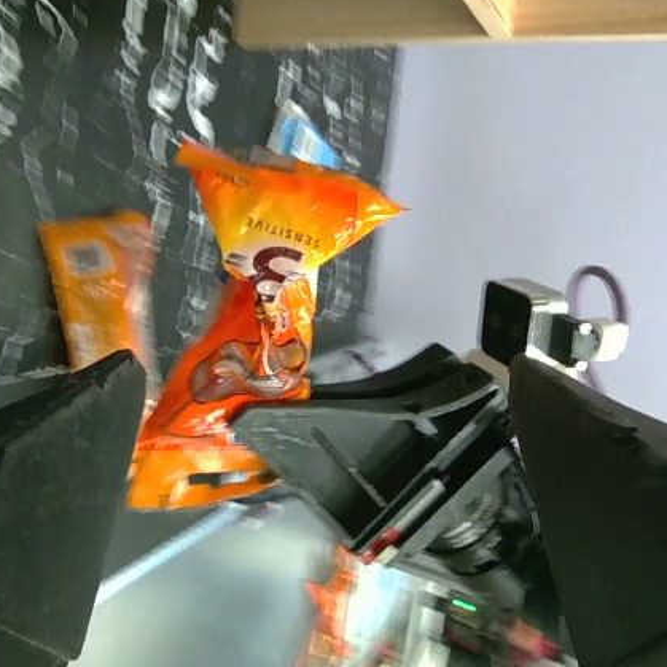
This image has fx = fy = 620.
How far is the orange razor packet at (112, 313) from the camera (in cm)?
37.8
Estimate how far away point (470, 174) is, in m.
0.818
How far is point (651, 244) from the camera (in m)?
0.736
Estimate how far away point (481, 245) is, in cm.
82.0
